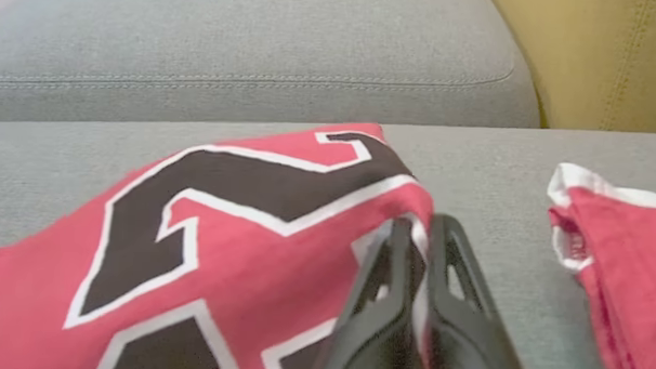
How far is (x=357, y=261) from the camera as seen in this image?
0.102 m

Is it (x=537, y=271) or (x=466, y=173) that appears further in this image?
(x=466, y=173)

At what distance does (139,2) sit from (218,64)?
12.6 centimetres

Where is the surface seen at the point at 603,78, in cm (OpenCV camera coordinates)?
(23.7, -9.2, 43.1)

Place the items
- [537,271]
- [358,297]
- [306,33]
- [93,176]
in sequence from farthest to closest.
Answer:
1. [306,33]
2. [93,176]
3. [537,271]
4. [358,297]

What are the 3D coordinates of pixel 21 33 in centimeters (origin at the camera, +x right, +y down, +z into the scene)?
(-26.9, -13.4, 51.6)

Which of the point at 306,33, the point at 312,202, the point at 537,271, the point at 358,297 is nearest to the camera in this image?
the point at 358,297

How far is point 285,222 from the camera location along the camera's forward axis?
106 mm

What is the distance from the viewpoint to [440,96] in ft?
1.539

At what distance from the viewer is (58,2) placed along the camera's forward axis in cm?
55.6

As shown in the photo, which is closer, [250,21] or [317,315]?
[317,315]

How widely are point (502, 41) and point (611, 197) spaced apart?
0.371 meters

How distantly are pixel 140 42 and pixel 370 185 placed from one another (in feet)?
1.467

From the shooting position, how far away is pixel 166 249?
114mm

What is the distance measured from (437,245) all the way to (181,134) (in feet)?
0.892

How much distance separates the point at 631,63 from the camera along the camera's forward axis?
0.404 metres

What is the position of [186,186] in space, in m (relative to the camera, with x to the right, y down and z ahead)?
(-0.032, 0.001, 0.128)

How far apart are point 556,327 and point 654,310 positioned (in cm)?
5.1

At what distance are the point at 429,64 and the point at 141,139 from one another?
0.261 m

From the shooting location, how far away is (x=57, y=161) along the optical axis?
0.980 ft

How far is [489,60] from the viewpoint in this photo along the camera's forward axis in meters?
0.491

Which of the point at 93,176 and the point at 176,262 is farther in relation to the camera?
the point at 93,176

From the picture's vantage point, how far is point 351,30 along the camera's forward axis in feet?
1.649
